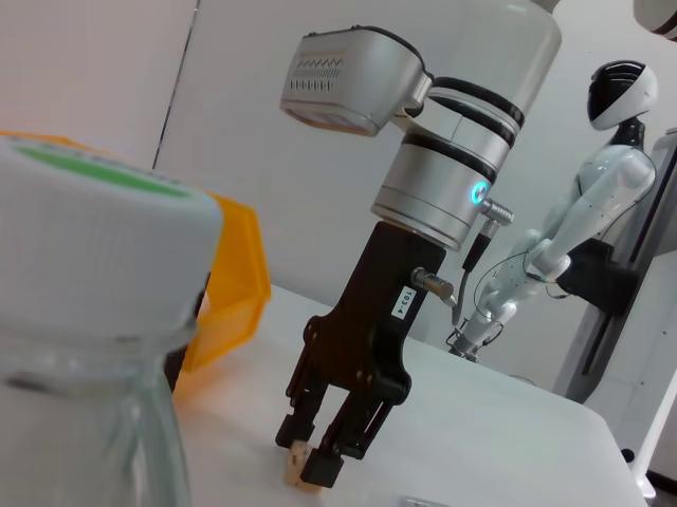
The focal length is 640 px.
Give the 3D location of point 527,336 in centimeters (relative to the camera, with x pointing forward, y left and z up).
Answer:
(221.0, -66.8, -27.5)

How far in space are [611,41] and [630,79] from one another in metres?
0.41

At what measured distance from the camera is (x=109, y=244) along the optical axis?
0.07 m

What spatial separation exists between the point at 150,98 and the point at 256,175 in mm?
153

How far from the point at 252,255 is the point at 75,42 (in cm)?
28.5

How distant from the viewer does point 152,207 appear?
7.4cm

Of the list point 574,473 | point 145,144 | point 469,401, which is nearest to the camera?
point 574,473

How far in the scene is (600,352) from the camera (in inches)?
74.67

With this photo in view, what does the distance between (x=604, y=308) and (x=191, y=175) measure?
56.64 inches

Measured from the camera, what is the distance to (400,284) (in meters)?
0.36

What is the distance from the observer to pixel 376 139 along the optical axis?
779mm

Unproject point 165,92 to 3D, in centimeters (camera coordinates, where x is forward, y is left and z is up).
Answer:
(79.1, 20.2, 20.0)

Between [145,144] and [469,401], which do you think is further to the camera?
[145,144]

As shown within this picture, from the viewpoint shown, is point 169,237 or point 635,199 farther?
point 635,199

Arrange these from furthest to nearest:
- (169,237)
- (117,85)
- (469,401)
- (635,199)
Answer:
(635,199), (117,85), (469,401), (169,237)

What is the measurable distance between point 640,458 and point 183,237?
82.56 inches

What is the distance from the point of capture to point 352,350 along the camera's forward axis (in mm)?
369

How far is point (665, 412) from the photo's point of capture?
1867 mm

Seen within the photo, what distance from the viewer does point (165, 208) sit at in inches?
2.98

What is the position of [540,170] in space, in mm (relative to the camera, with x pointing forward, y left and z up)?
(2317, -745, 306)

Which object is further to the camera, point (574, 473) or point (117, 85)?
point (117, 85)

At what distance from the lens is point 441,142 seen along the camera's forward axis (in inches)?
14.23

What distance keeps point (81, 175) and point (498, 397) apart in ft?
2.05
